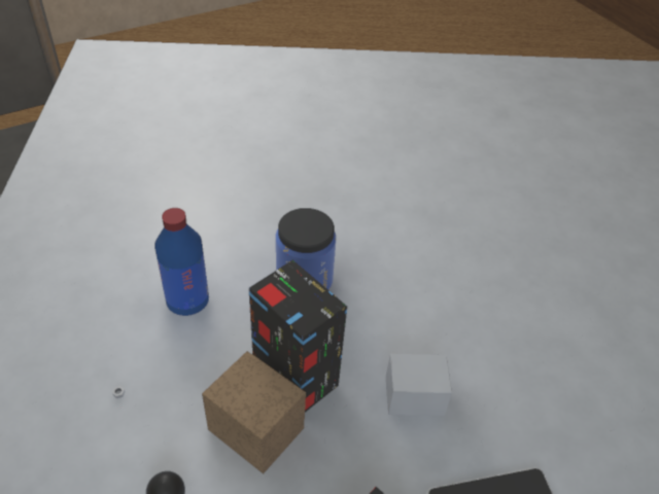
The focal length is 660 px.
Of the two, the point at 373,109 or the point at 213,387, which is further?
the point at 373,109

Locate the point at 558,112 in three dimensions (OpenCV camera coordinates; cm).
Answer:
(45.5, -26.7, 131.5)

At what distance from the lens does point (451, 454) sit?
80.0cm

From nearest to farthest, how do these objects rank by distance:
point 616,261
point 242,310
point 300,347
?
point 300,347, point 242,310, point 616,261

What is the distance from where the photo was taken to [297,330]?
710 millimetres

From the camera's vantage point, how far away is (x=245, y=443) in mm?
747

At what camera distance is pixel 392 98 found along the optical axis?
132.0 cm

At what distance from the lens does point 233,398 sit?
0.74 metres

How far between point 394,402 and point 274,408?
6.32 inches

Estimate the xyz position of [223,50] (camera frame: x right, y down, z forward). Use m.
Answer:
(-0.225, -0.418, 1.412)

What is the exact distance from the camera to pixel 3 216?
1.04 meters

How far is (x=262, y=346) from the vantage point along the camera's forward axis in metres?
0.81

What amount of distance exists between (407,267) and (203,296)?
1.015ft

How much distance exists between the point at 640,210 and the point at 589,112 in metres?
0.28

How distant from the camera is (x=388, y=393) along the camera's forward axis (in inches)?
32.83

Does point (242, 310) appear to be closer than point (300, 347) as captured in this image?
No

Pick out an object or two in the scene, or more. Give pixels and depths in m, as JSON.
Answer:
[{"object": "box", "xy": [299, 329], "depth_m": 0.711}, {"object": "jar", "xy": [308, 243], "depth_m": 0.877}, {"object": "bottle", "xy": [181, 265], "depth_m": 0.848}]

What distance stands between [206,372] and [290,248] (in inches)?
7.69
